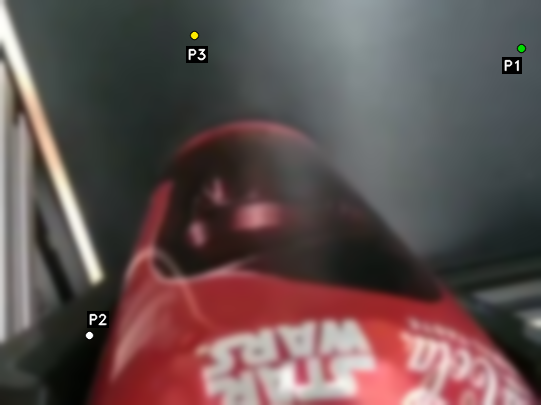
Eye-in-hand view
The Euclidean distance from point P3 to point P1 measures 100 millimetres.
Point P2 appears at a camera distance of 72 millimetres.
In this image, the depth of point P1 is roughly 143 millimetres.
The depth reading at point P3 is 127 millimetres.
